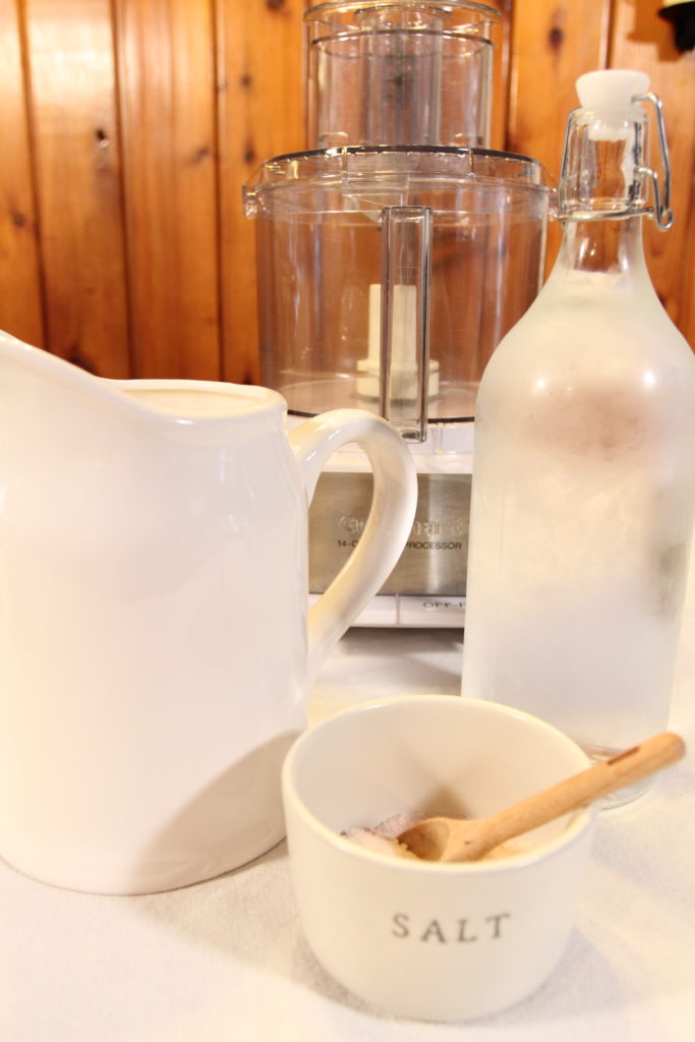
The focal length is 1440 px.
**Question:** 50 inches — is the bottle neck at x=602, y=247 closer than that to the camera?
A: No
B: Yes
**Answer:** B

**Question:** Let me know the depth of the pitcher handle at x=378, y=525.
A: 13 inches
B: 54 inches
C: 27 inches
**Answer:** C

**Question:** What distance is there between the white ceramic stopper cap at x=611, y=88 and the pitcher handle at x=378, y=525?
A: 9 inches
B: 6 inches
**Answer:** A

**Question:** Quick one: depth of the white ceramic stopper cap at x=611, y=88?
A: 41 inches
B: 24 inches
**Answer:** B

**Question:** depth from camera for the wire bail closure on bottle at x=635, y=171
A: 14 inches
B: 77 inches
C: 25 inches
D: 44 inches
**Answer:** C

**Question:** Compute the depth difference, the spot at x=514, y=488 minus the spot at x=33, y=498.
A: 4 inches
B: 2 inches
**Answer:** A

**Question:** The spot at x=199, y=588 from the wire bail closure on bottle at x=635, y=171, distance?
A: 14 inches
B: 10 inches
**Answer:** B

